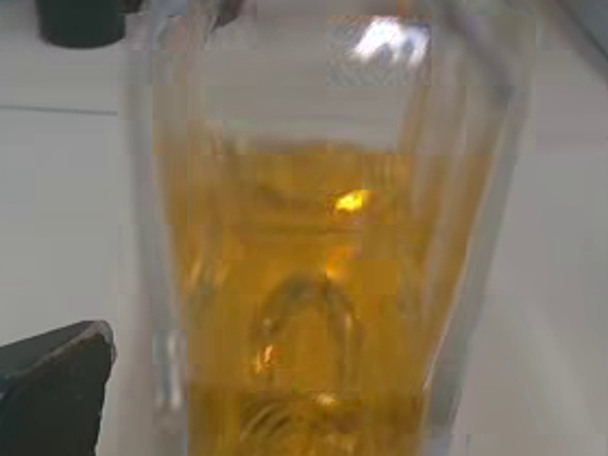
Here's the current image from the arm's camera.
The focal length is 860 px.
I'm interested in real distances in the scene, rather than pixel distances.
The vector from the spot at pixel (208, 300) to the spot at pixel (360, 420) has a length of 0.035m.
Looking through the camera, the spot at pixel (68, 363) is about 0.087m away.
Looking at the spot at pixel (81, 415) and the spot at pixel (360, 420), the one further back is the spot at pixel (360, 420).
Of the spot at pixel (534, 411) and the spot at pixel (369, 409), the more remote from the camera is the spot at pixel (534, 411).
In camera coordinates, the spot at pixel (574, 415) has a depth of 0.195m.
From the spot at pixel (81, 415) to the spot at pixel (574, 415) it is 0.137m.
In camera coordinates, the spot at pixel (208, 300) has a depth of 0.133m.
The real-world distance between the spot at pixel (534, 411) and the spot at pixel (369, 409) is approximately 0.068m.
